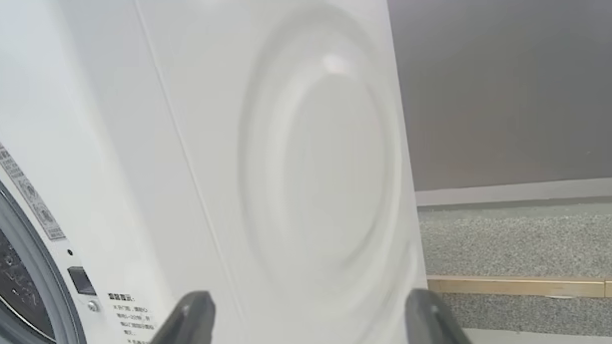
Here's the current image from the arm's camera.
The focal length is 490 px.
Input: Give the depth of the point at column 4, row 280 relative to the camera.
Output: 0.568 m
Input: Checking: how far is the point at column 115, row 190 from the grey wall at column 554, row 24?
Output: 1.025 m
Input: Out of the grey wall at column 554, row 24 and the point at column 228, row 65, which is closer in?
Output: the point at column 228, row 65
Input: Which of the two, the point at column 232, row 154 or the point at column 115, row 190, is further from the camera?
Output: the point at column 232, row 154
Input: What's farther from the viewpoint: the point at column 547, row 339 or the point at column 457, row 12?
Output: the point at column 457, row 12
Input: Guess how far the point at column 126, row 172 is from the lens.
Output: 0.261 m
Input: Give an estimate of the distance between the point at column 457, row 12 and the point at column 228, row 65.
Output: 0.889 m
